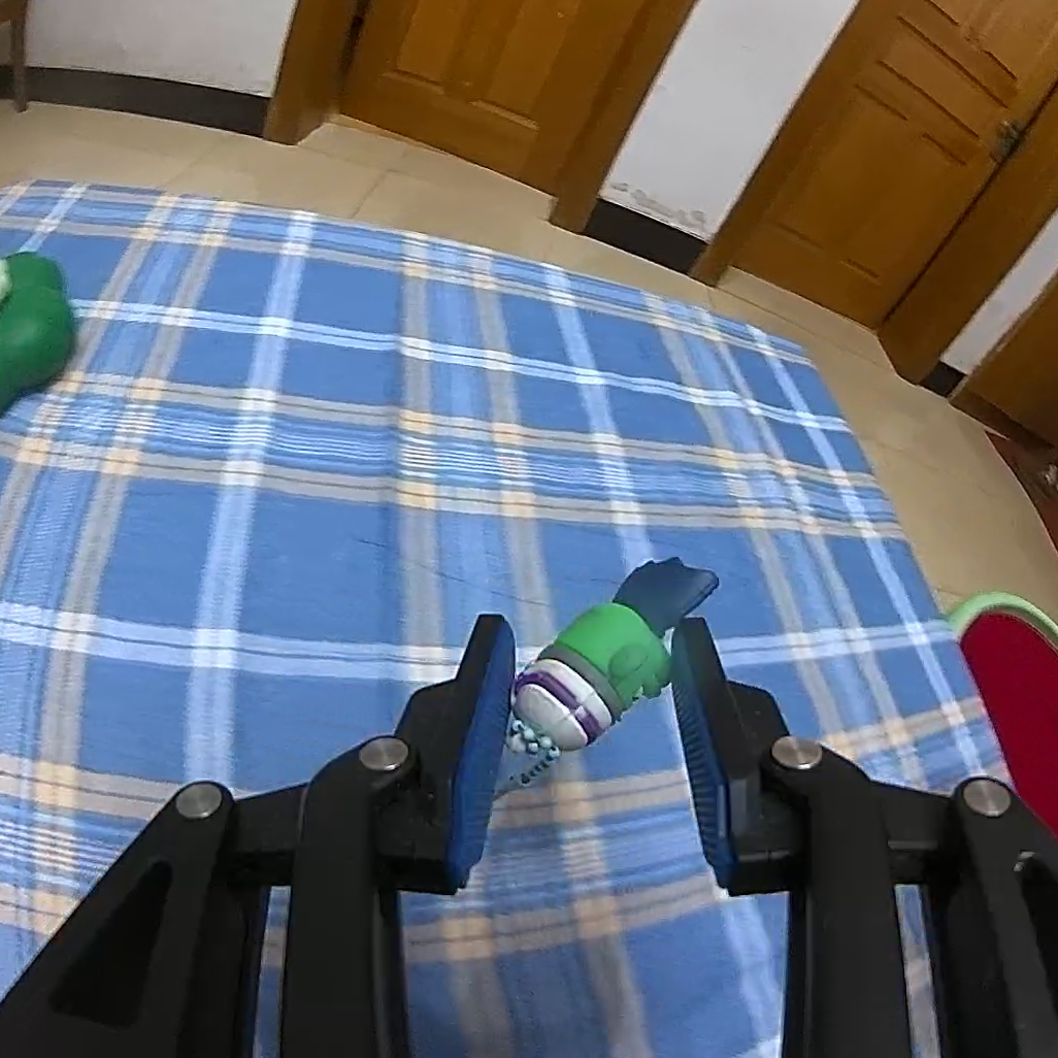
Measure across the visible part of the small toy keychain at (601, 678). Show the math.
Real size ≈ 2.0 cm
Edges: (563, 630), (627, 709)
Size in the image = √((627 − 563)² + (709 − 630)²) = 102 px
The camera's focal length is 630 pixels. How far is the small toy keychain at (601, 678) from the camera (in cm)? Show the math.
Depth = focal length × real size ÷ size in the image = 630 × 2.0 ÷ 102 = 12.4 cm
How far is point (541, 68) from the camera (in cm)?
157.5
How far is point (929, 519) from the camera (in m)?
1.519
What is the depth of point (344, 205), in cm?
137.3
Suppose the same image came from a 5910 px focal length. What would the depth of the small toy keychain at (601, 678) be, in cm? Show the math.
Depth = focal length × real size ÷ size in the image = 5910 × 2.0 ÷ 102 = 115.9 cm
